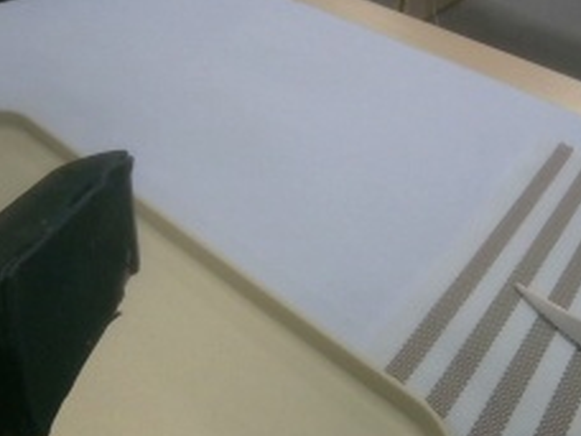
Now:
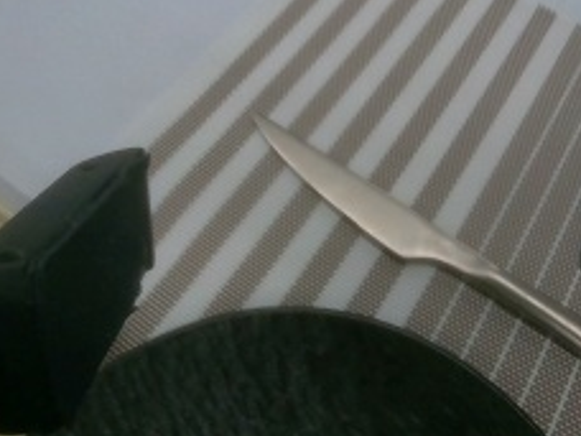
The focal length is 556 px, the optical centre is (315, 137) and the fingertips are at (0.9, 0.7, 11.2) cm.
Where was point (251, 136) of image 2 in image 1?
[518, 303]
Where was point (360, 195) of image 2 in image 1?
out of view
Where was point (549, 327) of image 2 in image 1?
out of view
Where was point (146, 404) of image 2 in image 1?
out of view
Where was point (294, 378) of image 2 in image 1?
out of view
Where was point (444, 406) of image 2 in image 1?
out of view
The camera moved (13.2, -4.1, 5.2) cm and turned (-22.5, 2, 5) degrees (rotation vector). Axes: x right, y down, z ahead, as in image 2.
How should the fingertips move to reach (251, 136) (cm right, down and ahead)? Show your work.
In image 1: (518, 303)
Lens distortion: small
With the camera's turn undone = (518, 303) rotated by (22.5, -2, -5) degrees = (494, 63)
Shift in x = 494 - 251 = 243 px
Pixels from centre = 494 - 315 = 179 px
Depth = (focal length * move right - pixels from centre * move ahead) / shift = (556 * 13.2 - 179 * 5.2) / 243 = (7339.2 - 930.8) / 243 = 6408.4 / 243 = 26.4 cm
Right of the camera = (x - centre x) * depth / focal length = (251 - 315) * 26.4 / 556 = -3.0 cm
Down from the camera = (y - centre y) * depth / focal length = (136 - 137) * 26.4 / 556 = 0.0 cm
From the fingertips = (right, down, depth) - fingertips = (-3.0, 0.0, 26.4) - (0.9, 0.7, 11.2) = (-3.9, -0.7, 15.2) cm
Would the fingertips close on that exact spot? no
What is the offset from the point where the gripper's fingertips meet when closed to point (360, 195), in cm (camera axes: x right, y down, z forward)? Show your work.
In image 1: out of view, so can't triangulate
Estimated depth ≈ 24.7 cm
Right of the camera = (x - centre x) * depth / focal length = (360 - 315) * 24.7 / 556 = 2.0 cm
Down from the camera = (y - centre y) * depth / focal length = (195 - 137) * 24.7 / 556 = 2.6 cm
From the fingertips = (right, down, depth) - fingertips = (2.0, 2.6, 24.7) - (0.9, 0.7, 11.2) = (1.1, 1.9, 13.5) cm
Would the fingertips close on that exact spot? no
